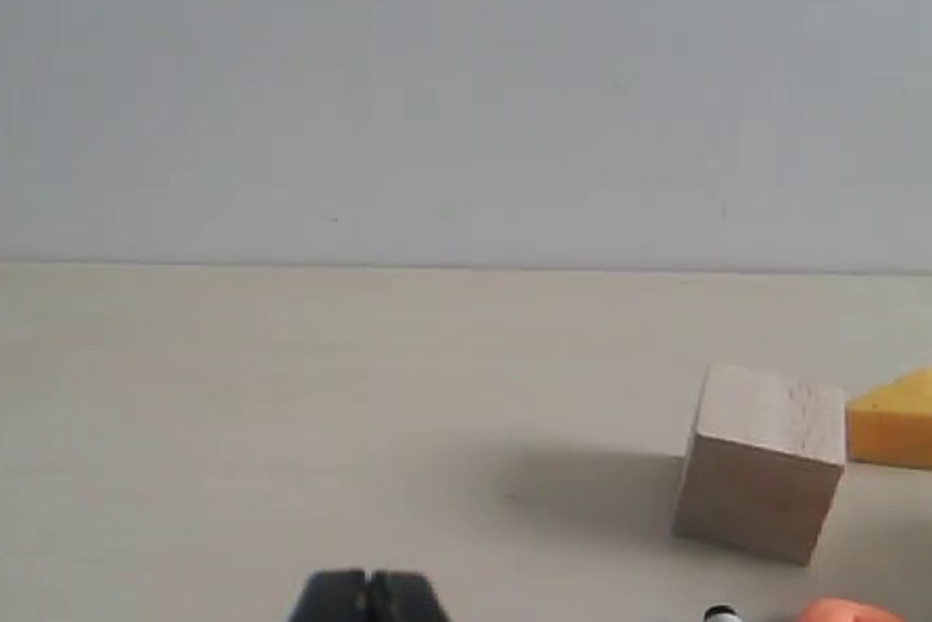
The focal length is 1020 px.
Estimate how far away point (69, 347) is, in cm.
60.1
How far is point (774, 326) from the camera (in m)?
0.634
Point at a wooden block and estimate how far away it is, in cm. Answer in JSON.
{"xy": [762, 468], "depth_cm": 44.6}
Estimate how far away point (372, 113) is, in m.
0.623
